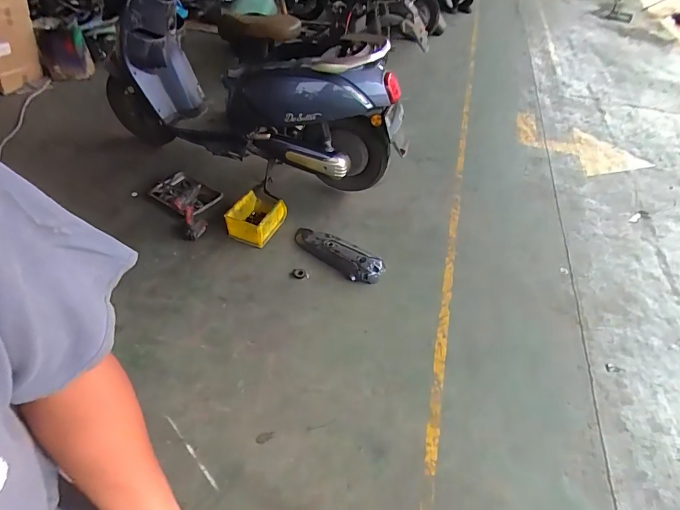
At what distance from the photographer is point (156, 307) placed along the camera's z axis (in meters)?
1.659

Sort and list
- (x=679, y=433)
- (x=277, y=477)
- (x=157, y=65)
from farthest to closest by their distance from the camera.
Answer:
1. (x=157, y=65)
2. (x=679, y=433)
3. (x=277, y=477)

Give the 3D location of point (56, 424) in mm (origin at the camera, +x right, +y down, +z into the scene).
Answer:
(-253, 151, 346)

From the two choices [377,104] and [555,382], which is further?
[377,104]

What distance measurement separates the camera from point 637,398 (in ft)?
4.719

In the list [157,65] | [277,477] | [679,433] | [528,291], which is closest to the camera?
[277,477]

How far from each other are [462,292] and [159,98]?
6.104ft

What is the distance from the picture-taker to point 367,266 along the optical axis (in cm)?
176.7

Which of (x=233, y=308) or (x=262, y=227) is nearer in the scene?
(x=233, y=308)

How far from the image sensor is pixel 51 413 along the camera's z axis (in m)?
0.343

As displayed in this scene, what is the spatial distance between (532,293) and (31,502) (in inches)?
73.18

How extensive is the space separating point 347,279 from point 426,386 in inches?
23.44

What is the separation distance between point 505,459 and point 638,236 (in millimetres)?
1475

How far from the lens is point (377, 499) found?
120.2cm

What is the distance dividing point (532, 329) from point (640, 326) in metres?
0.468

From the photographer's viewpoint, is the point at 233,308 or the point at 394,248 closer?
the point at 233,308

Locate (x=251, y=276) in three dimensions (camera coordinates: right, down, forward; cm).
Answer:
(-40.7, 9.9, 178.6)

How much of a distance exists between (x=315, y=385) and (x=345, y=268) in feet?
1.901

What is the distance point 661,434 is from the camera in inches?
53.19

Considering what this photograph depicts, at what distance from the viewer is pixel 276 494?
119.1 cm

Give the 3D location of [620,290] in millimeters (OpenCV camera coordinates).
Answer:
(1308, 165, 1803)

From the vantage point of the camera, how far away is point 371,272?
1761 mm

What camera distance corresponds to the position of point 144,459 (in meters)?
0.397
